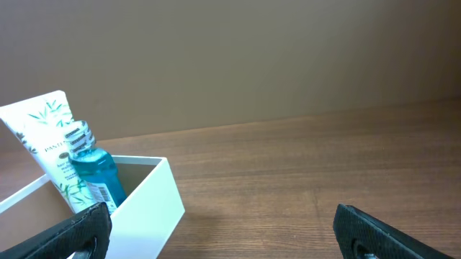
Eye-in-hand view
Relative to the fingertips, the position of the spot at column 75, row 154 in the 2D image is higher.
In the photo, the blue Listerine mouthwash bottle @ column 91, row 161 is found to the left of the gripper.
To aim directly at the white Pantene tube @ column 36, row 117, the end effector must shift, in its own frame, down.
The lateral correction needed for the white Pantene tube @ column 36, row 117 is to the left.
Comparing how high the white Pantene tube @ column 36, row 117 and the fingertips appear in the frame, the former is higher.
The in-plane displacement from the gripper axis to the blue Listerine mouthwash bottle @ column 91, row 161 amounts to 17.3 cm left and 8.8 cm down.
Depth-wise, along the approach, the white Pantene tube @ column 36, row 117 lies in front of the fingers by 19.6 cm.
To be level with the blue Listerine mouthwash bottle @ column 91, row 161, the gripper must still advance 17.6 cm.
